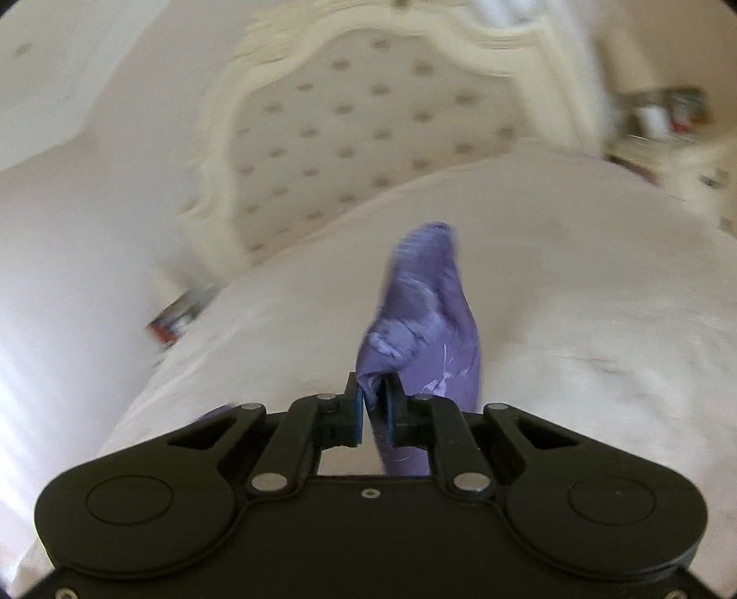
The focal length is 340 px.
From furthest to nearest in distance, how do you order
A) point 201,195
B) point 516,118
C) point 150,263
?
point 150,263, point 201,195, point 516,118

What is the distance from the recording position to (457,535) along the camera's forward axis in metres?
0.044

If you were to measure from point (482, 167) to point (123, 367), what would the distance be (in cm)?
194.0

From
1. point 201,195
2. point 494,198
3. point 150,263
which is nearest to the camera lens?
point 494,198

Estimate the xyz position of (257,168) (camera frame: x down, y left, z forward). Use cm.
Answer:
(-55.7, 47.0, 126.7)

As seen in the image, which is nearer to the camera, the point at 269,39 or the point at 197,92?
the point at 269,39

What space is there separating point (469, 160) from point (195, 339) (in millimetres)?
1174

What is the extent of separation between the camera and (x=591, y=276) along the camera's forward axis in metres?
0.377

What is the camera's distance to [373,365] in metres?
0.120

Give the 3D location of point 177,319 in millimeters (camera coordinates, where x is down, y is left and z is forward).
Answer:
(79, 1098, 1708)

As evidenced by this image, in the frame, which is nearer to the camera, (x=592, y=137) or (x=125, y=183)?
(x=592, y=137)

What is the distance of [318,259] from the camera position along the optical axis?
106.3cm

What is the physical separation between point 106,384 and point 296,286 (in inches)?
52.49

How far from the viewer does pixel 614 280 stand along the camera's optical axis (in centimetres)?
34.2

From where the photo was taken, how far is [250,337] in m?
0.942

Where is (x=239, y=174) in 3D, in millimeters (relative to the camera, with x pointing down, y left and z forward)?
(-552, 564, 1303)

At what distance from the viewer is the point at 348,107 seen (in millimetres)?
1048

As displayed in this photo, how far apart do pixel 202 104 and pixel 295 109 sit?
0.478 metres

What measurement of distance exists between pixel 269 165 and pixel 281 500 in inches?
54.80

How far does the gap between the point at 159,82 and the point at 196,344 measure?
1244 millimetres

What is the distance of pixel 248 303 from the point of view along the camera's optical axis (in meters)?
1.148

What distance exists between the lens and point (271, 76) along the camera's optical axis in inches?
40.67

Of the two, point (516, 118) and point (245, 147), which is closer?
point (516, 118)
